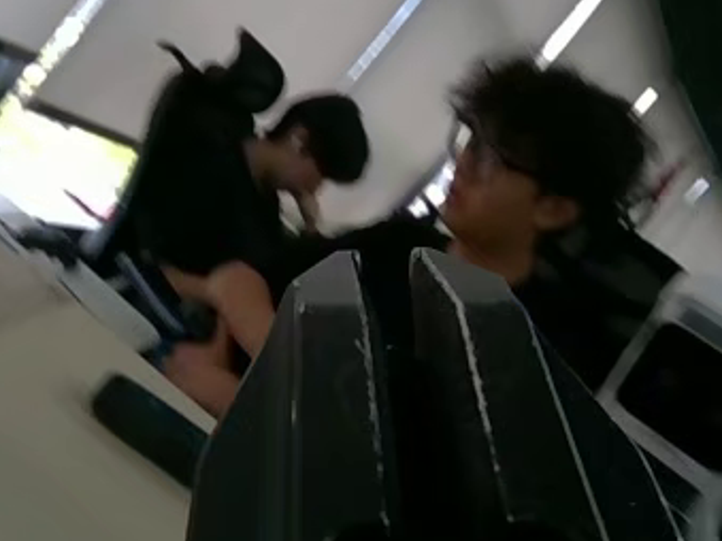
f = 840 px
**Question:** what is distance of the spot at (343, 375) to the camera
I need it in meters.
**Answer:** ~0.070 meters

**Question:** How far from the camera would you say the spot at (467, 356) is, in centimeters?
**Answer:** ~7.2 centimeters

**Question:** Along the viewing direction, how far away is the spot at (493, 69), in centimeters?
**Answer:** ~95.0 centimeters

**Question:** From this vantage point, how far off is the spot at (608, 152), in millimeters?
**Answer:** ~911 millimeters

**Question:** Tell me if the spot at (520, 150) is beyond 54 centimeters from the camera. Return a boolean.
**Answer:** true

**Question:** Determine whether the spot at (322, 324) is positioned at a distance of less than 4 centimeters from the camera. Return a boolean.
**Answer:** false

